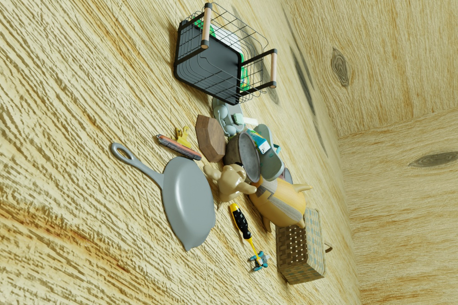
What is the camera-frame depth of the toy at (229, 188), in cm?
93.8
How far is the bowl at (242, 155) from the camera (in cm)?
107.3
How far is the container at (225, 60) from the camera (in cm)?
95.4
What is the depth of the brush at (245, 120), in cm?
116.8
